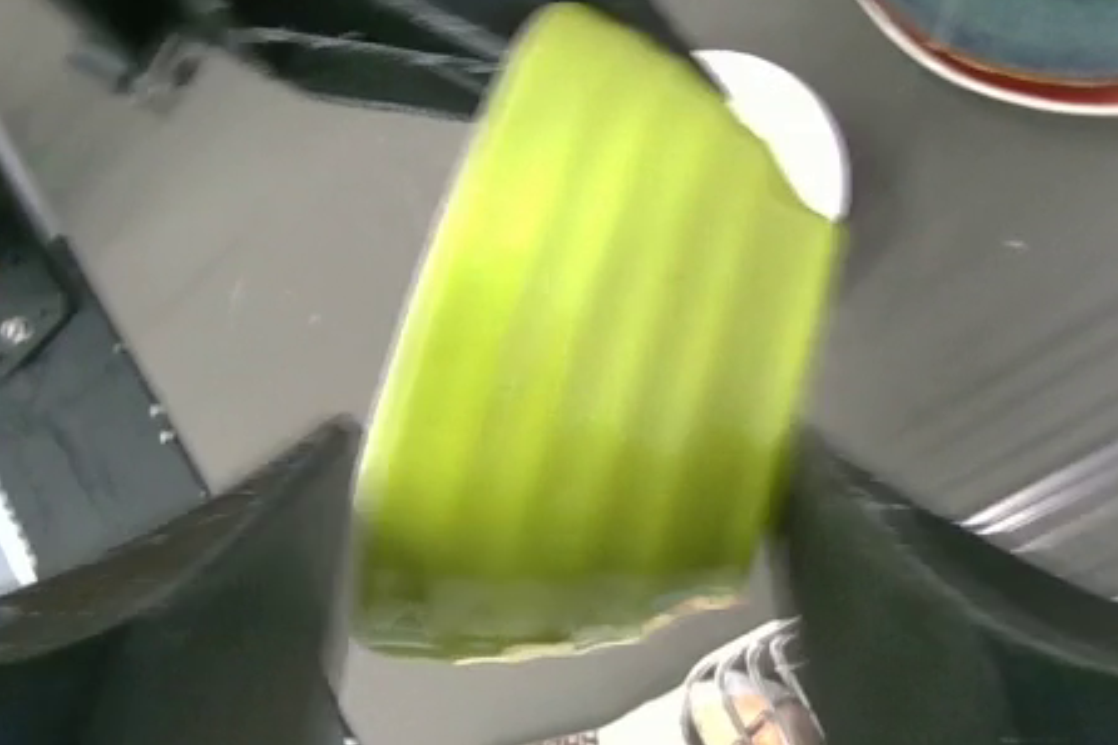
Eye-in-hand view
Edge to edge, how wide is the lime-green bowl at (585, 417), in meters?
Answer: Around 0.054 meters, I'd say.
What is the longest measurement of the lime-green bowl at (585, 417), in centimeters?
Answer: About 8.6 centimeters.
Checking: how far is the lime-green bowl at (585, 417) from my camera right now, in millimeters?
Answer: It's 117 millimeters away.
